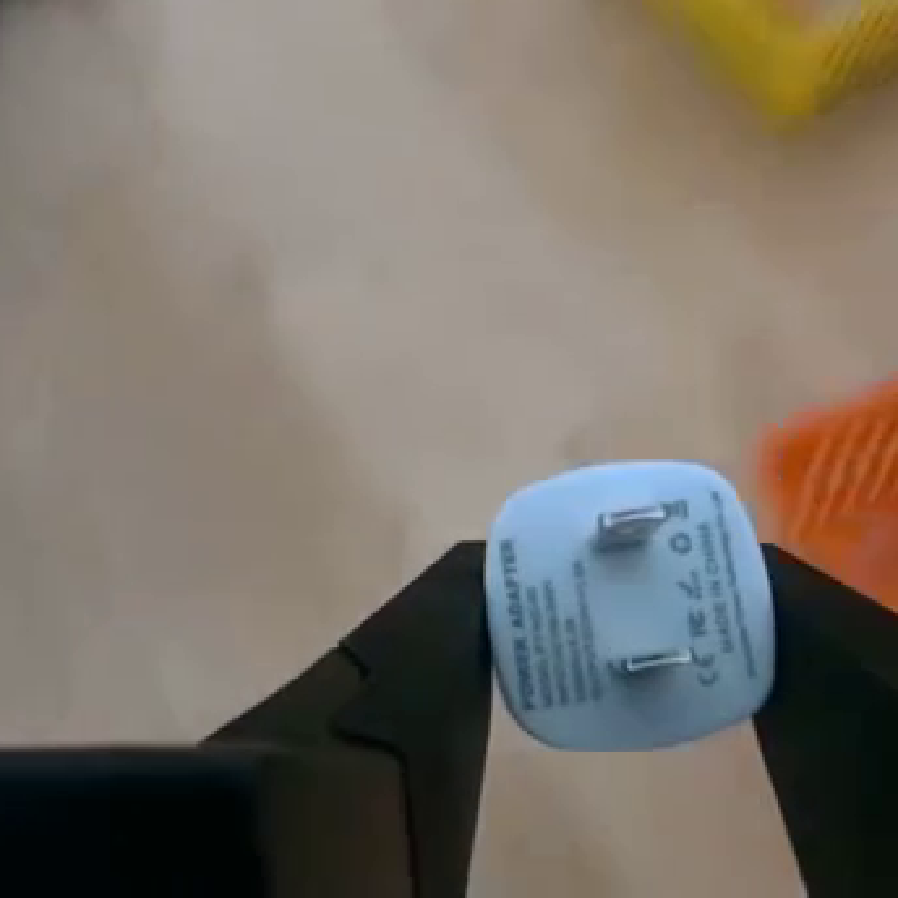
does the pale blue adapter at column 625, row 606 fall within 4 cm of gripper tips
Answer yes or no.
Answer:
Yes.
